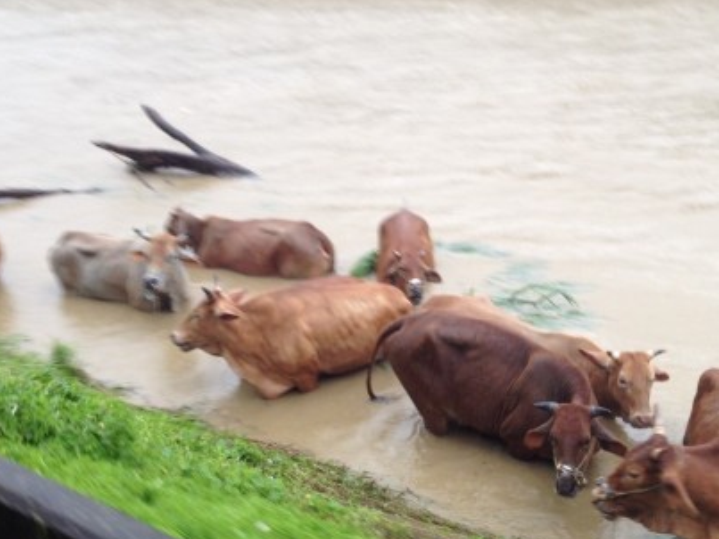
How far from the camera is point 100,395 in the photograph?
657 cm

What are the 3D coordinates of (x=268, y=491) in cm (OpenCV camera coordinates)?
(-37, 90, 526)

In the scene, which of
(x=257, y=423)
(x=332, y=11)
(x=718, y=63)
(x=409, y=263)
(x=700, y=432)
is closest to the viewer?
(x=700, y=432)

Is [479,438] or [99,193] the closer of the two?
[479,438]

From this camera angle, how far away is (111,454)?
5.03 meters

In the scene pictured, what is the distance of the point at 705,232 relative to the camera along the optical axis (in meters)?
10.0

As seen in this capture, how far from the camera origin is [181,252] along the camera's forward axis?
894 cm

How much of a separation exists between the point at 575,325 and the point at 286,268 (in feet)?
7.70

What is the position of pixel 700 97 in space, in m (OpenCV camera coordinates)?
(4.09, -2.07, 15.45)

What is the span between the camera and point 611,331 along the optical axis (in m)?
7.98

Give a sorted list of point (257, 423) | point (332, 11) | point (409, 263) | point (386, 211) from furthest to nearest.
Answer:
point (332, 11) → point (386, 211) → point (409, 263) → point (257, 423)

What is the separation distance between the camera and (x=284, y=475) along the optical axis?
5.96 meters

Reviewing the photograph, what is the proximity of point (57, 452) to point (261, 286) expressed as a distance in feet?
15.7

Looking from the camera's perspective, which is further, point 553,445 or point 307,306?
point 307,306

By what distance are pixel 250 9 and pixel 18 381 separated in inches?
938

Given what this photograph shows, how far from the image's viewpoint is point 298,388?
7.46 m

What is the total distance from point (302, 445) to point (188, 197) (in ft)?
19.7

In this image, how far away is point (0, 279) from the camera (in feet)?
32.4

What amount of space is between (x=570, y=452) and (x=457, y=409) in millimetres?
860

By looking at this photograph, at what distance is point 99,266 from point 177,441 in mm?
3412

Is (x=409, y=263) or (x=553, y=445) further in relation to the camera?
(x=409, y=263)

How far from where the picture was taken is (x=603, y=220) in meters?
10.6

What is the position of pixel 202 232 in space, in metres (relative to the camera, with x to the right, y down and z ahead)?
(-1.21, -0.28, 9.99)
